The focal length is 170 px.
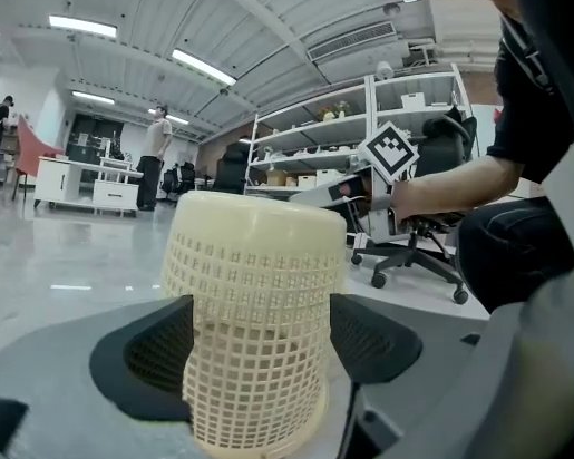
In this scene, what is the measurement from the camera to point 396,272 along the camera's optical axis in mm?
963

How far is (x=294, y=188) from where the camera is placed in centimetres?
219.7

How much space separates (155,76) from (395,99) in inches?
185.81

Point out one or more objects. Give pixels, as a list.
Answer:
- wastebasket (255, 322)

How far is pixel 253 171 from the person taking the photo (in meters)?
3.077

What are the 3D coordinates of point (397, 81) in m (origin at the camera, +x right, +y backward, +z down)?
(1.284, -1.313, -1.578)

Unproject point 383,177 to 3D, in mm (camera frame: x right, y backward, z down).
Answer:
(133, -209, -67)

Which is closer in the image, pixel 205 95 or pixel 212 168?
pixel 205 95

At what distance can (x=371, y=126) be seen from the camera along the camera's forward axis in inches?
60.83

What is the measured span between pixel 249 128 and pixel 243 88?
1.099 meters

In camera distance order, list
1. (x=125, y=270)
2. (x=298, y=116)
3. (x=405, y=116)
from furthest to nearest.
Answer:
(x=298, y=116), (x=405, y=116), (x=125, y=270)

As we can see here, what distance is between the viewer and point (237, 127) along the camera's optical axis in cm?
426.0

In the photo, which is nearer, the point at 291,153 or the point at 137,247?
the point at 137,247

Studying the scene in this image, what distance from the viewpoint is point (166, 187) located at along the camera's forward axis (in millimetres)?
4748

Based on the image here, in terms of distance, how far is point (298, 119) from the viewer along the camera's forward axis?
2.563 m

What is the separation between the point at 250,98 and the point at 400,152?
456.3 cm

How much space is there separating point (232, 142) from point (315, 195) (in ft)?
16.522

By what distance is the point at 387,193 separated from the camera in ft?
0.721
